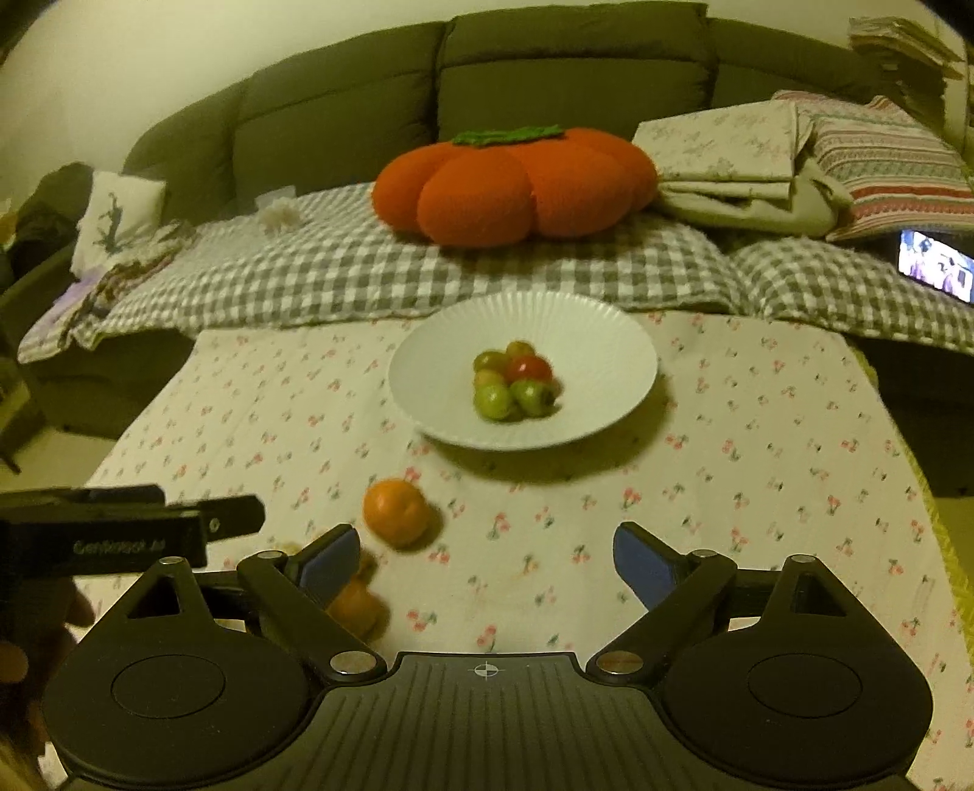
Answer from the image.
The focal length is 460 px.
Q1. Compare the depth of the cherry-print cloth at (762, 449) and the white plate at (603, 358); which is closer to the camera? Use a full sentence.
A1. Comparing the cherry-print cloth at (762, 449) with the white plate at (603, 358), the nearer to the camera is the cherry-print cloth.

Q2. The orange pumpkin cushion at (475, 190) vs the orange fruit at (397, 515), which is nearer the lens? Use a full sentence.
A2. Of the orange pumpkin cushion at (475, 190) and the orange fruit at (397, 515), the shallower in depth is the orange fruit.

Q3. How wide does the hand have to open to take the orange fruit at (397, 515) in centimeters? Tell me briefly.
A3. In reality, the orange fruit at (397, 515) is 4.3cm wide.

